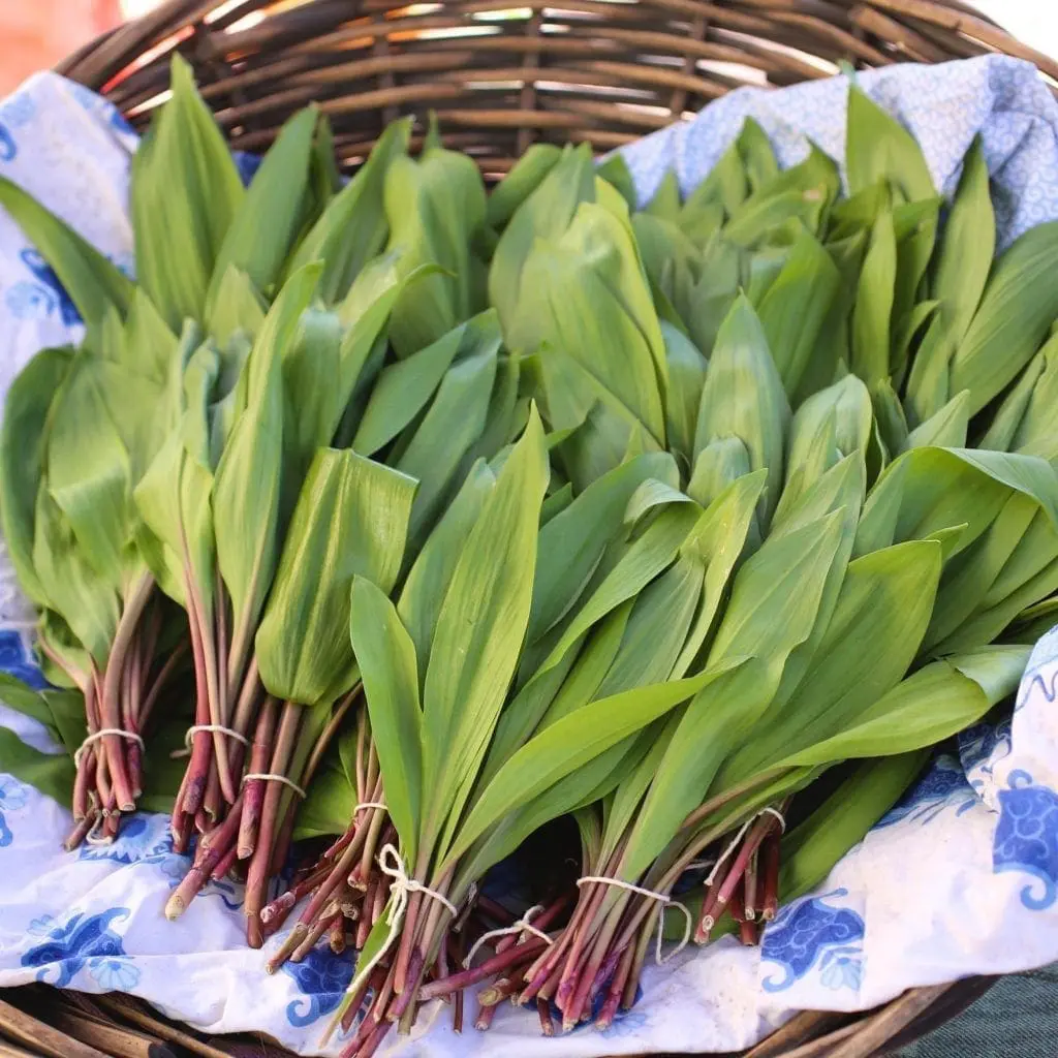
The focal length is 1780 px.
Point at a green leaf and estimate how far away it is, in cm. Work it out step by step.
Position in the image: (480, 630)
Opposite edges: (427, 846), (534, 411)
Span in pixels = sqrt((534 - 427)^2 + (846 - 411)^2) = 448 px
Real span: about 16.5 cm
Depth = focal length * real span / span in pixels = 1780 * 16.5 / 448 = 65.6 cm
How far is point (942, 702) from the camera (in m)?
0.644
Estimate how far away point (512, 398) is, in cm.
77.0
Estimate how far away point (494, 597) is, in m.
0.660
